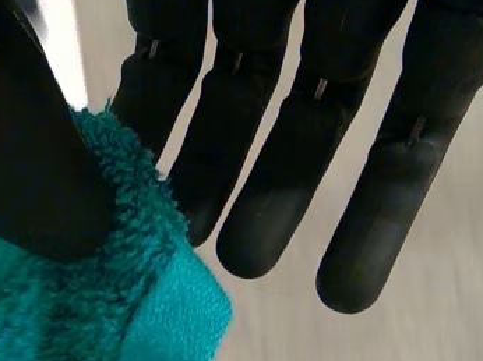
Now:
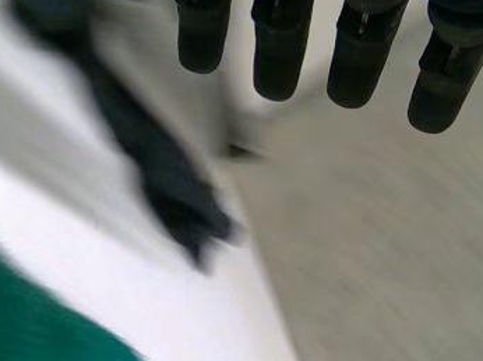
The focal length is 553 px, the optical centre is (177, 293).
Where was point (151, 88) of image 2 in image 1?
out of view
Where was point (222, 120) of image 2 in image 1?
out of view
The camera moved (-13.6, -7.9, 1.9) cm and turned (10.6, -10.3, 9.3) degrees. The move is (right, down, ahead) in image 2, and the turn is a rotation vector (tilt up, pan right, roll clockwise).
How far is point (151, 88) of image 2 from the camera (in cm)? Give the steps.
Same point in image 1: out of view, so can't triangulate
Depth by eye ~ 47.6 cm
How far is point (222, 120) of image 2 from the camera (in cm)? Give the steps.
Same point in image 1: out of view, so can't triangulate
Depth by eye ~ 62.4 cm
